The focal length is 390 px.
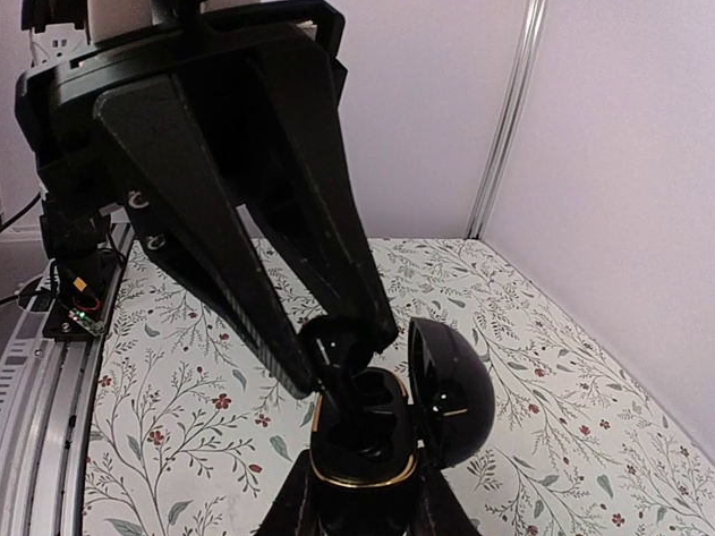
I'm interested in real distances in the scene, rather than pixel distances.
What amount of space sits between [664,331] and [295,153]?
62.8 cm

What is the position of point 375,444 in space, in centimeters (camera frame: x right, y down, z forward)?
(0.4, 3.5, 7.1)

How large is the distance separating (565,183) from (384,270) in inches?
15.10

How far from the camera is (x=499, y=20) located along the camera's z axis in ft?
2.10

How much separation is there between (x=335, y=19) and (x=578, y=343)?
60.5 centimetres

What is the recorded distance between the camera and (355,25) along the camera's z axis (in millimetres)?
571

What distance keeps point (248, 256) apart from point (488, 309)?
57.0cm

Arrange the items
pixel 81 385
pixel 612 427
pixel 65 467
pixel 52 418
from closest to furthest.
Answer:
1. pixel 65 467
2. pixel 52 418
3. pixel 81 385
4. pixel 612 427

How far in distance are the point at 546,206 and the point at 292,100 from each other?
2.383 feet

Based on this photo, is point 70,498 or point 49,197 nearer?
point 70,498

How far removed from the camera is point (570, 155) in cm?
62.7

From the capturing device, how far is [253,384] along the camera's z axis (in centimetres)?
37.8

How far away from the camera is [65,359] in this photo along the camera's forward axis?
33.2 centimetres

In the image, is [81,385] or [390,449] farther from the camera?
[81,385]

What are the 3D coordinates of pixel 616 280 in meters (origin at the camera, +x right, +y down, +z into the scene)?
(0.434, 0.021, 0.547)

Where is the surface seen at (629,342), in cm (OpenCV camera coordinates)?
(44.6, 12.3, 51.8)

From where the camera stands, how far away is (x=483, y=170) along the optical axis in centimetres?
82.8

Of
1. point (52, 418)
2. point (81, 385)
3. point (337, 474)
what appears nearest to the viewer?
point (337, 474)

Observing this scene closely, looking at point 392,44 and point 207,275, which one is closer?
point 207,275

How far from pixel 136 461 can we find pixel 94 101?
0.31m

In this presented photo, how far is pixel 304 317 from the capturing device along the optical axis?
493 millimetres

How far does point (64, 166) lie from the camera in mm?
78

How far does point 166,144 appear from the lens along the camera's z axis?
6.9 centimetres
